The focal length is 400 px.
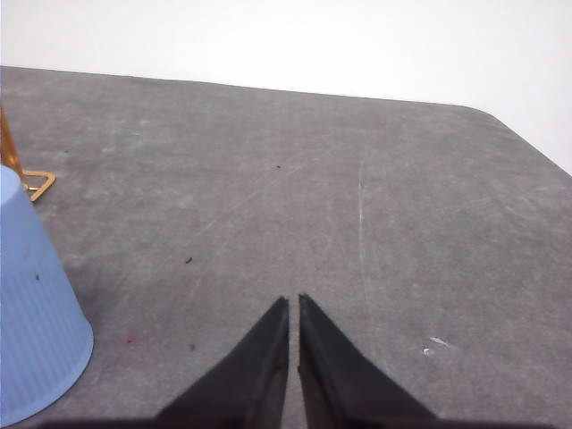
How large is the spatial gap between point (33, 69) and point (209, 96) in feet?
0.944

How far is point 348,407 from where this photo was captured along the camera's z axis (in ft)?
0.224

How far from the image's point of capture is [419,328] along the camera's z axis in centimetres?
27.6

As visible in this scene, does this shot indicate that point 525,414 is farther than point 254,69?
No

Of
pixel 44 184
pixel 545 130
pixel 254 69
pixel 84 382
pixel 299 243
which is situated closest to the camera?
pixel 84 382

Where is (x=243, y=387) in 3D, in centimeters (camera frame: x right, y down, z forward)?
(-0.9, 3.2, 7.4)

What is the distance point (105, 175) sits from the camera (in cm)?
39.8

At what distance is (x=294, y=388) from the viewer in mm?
229

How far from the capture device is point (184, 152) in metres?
0.459

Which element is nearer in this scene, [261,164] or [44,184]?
[44,184]

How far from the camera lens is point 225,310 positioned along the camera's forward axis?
0.271m

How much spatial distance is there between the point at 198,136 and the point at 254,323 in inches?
11.88

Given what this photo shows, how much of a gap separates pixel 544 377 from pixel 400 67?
55.2 centimetres

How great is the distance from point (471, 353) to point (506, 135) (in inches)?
18.48

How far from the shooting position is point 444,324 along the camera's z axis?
0.281 meters

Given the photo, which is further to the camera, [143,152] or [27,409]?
[143,152]

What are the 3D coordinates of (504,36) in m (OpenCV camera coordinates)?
(0.342, -0.288, 0.660)

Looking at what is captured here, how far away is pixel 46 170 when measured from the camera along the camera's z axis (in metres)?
0.394

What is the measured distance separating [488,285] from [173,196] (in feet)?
0.928

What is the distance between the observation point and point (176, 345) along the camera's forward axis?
0.803 feet

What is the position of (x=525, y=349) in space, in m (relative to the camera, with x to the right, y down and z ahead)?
(0.154, 0.091, 0.270)

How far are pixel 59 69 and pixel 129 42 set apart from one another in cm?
12.5

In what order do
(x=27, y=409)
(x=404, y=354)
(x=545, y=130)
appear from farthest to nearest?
1. (x=545, y=130)
2. (x=404, y=354)
3. (x=27, y=409)
